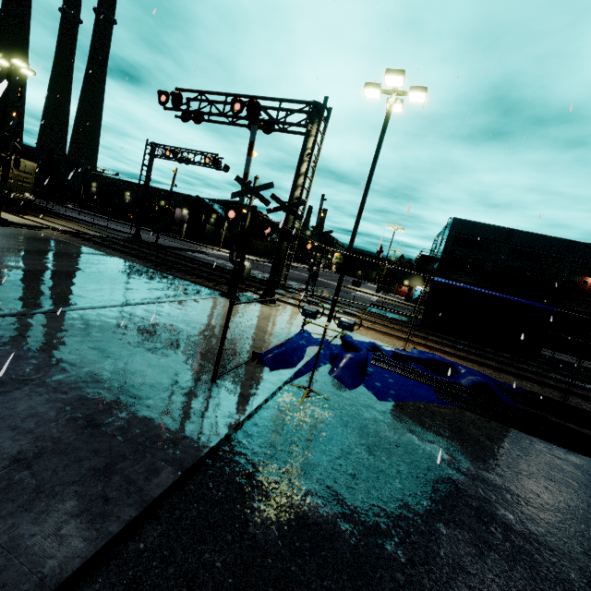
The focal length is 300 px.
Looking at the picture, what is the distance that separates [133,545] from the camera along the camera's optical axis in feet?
8.08

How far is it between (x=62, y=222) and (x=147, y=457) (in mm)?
29622

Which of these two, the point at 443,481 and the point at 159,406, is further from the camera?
the point at 443,481

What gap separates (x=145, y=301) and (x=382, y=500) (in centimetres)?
795

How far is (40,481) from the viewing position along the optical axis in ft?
8.64

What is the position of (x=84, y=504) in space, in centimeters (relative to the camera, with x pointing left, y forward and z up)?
(181, 254, -180)

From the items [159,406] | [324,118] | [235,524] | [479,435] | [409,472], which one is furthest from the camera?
[324,118]

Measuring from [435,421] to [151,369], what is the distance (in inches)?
228

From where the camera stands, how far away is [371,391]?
22.7ft

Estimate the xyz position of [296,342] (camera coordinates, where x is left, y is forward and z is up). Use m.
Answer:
(-0.04, 8.21, -1.30)

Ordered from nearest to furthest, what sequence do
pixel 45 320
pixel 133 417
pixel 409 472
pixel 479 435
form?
1. pixel 133 417
2. pixel 409 472
3. pixel 45 320
4. pixel 479 435

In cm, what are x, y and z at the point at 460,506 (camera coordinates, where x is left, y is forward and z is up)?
(-221, 396, -283)

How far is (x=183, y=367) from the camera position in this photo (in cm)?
546

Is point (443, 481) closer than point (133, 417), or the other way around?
point (133, 417)

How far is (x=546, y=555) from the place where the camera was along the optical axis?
3525 millimetres

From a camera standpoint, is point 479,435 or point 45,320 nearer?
point 45,320

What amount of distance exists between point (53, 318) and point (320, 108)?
1184 centimetres

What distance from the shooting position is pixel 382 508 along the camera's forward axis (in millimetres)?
3574

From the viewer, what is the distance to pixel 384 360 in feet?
29.3

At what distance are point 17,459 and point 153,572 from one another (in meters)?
1.70

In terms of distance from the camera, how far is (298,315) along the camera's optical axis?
1298cm

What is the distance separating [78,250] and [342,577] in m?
18.5

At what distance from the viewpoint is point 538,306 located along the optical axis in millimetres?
10133
